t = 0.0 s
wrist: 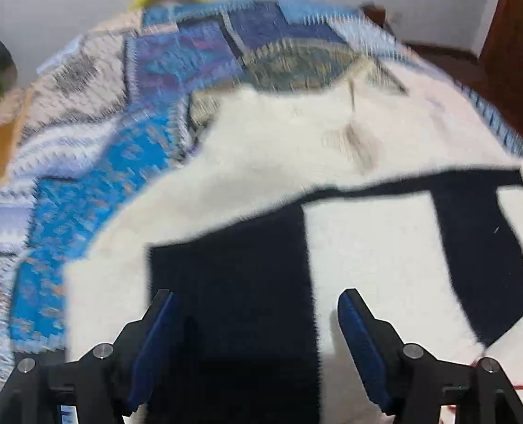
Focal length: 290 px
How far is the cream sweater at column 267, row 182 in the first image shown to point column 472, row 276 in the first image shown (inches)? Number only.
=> 6.4
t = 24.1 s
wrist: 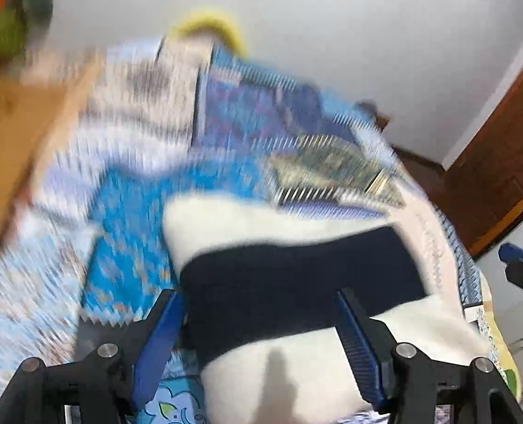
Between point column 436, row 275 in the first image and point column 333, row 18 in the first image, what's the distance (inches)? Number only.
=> 22.6
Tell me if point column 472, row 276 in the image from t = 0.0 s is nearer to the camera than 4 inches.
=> nope
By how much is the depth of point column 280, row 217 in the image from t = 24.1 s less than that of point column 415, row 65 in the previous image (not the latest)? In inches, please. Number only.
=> 4.4
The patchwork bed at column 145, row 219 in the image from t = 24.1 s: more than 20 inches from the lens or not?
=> nope
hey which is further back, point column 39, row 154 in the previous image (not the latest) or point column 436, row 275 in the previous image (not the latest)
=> point column 39, row 154 in the previous image (not the latest)
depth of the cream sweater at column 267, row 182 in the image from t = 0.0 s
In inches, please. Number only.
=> 7.5
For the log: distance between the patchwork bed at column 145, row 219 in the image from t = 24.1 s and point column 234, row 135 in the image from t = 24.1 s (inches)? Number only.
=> 9.8
